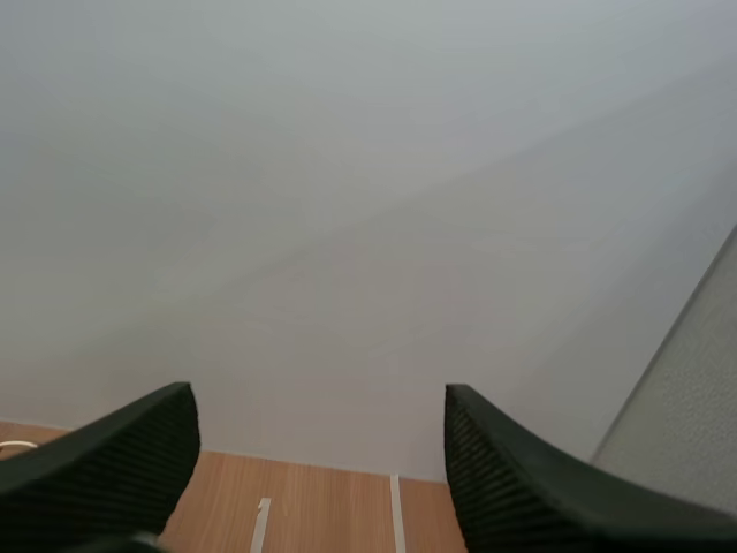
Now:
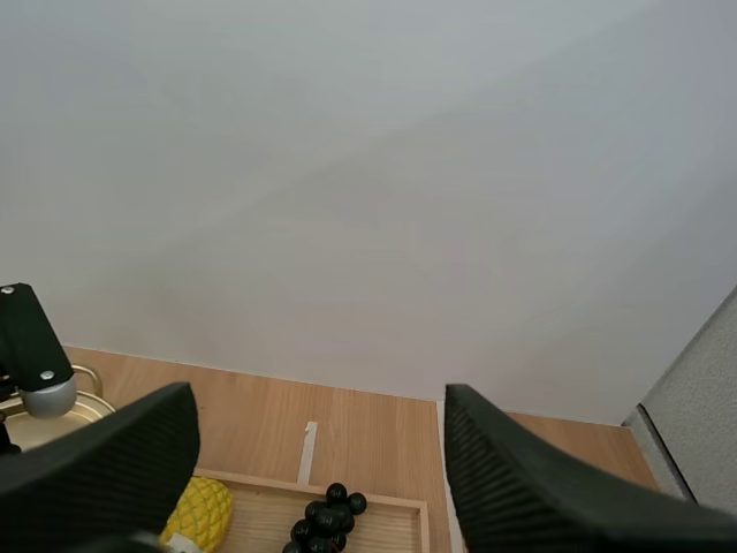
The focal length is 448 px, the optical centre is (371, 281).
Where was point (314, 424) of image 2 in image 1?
[268, 500]
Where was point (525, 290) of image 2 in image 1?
[469, 366]
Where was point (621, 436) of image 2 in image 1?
hidden
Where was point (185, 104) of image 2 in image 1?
[162, 194]
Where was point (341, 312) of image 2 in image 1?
[298, 386]
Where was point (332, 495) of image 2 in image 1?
out of view
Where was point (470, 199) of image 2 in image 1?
[416, 283]
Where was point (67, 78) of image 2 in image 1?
[54, 169]
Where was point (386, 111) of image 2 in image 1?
[342, 206]
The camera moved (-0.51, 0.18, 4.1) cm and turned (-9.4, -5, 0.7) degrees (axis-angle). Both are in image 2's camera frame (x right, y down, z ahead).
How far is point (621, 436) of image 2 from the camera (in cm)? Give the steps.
In image 1: hidden, so can't triangulate
Estimated depth ≈ 59.3 cm
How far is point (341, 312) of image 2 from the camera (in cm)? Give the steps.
In image 1: (298, 386)
Lens distortion: small
Corrected for the turn = (298, 386) rotated by (9.4, 5, -0.7) degrees = (340, 311)
Disparity in x = 340 - 341 = -1 px, too small to triangulate
Estimated depth ≈ 51.0 cm
